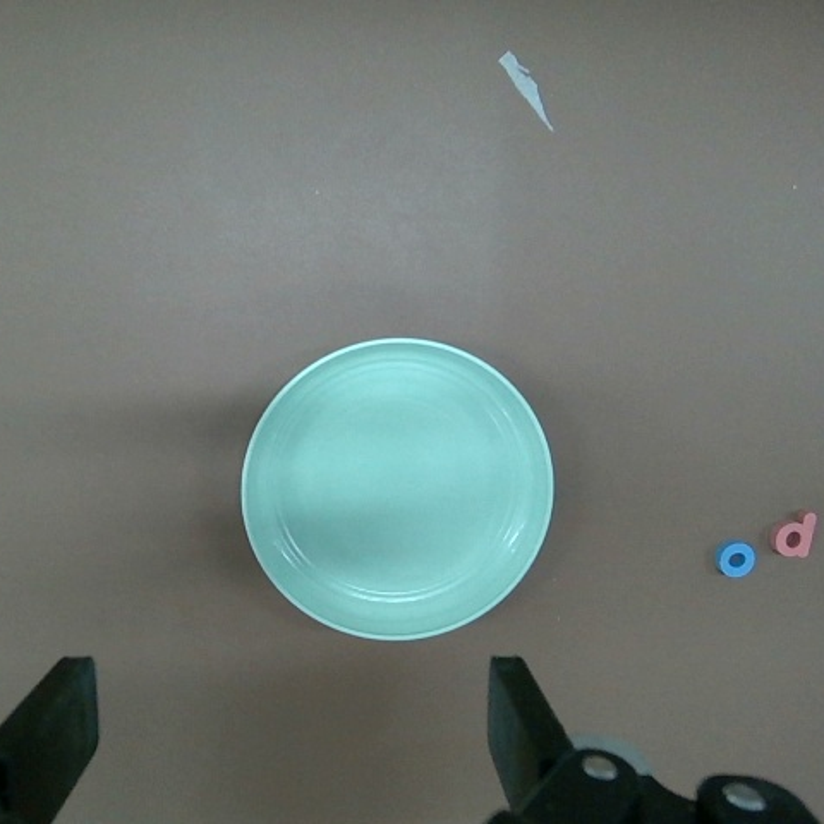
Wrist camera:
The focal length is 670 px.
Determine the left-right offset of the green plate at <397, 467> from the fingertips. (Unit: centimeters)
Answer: 5.0 cm to the right.
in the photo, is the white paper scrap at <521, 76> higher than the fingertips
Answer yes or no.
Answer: Yes.
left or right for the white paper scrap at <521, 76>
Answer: Right.
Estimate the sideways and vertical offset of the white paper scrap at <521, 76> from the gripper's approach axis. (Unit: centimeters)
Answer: 12.4 cm to the right, 25.2 cm up.
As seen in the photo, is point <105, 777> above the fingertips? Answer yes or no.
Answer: No.
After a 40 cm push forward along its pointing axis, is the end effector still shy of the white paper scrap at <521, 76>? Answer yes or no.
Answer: No.
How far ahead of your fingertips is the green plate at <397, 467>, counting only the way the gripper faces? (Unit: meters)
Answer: 0.278 m.
